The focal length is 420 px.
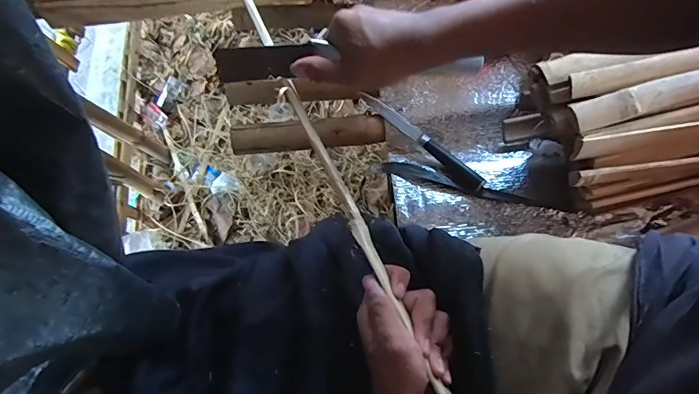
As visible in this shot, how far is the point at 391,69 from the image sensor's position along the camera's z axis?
399 mm

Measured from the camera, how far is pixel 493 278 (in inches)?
15.25

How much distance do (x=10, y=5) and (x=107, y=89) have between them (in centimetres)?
121.1

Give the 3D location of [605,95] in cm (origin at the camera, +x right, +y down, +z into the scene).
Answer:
(28.2, -11.2, 46.3)

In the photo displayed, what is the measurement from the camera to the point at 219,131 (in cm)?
112.0

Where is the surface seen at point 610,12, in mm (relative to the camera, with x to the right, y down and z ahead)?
(209, -148, 338)

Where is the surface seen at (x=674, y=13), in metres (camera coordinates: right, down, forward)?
(0.254, -0.143, 0.328)

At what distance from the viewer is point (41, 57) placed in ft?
1.20

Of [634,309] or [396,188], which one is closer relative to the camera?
[634,309]

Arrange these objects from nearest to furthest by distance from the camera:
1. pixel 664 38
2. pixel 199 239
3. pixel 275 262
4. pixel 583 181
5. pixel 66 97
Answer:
pixel 664 38 < pixel 66 97 < pixel 583 181 < pixel 275 262 < pixel 199 239

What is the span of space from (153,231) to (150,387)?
68.0 cm

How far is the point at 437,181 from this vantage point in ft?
1.89

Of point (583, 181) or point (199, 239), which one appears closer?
point (583, 181)

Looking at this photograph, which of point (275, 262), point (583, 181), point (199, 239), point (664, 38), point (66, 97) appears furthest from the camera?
point (199, 239)

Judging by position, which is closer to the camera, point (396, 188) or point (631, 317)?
point (631, 317)

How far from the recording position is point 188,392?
456 millimetres

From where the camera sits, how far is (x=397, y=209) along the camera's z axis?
0.57 meters

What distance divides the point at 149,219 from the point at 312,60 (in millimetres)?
913

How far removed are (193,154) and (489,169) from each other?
0.85 meters

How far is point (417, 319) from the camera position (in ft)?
1.22

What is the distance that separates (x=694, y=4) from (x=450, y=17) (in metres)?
0.18

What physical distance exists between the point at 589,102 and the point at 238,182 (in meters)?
0.85

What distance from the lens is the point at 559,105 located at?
47.6 cm
